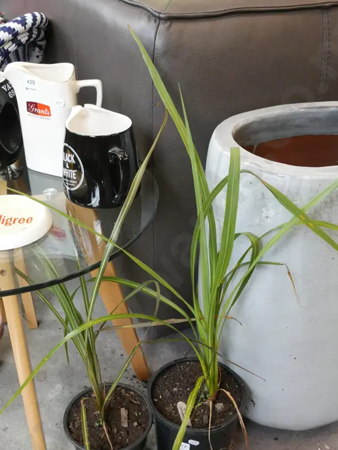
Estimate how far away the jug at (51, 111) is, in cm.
111.6
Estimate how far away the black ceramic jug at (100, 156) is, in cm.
104.1
